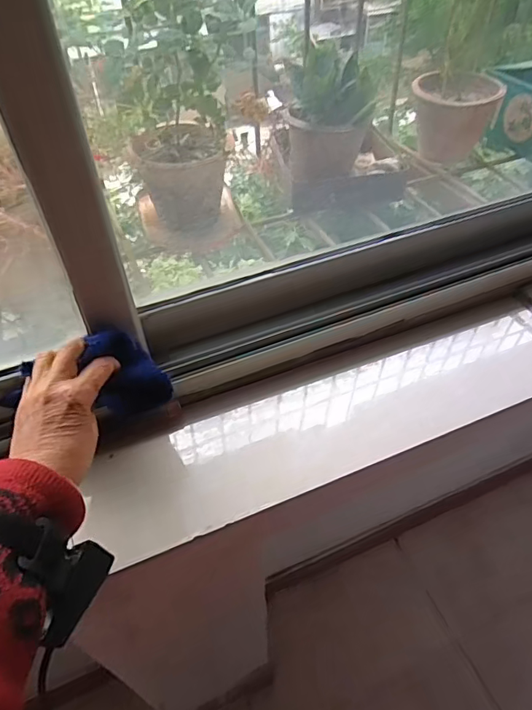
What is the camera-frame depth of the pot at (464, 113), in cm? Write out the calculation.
Edge pixels: (438, 70), (438, 164)
Actual size across the line of sight ~ 19.1 cm
Size in the image = 164 - 70 = 94 px
Focal length ~ 490 px
Distance from the camera = focal length * actual size / size in the image = 490 * 19.1 / 94 = 99.6 cm
